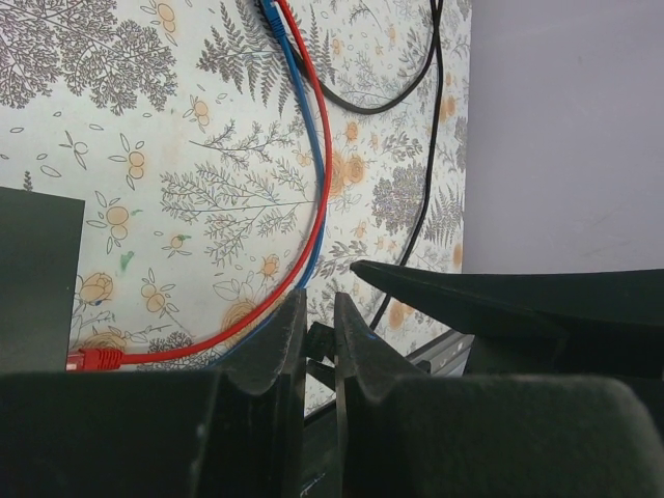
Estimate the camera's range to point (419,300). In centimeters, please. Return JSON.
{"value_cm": 18.3}
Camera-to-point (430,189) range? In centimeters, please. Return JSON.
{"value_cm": 57.3}
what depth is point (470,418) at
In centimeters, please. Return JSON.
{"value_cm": 3.1}
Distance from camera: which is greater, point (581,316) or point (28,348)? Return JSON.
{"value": "point (28,348)"}
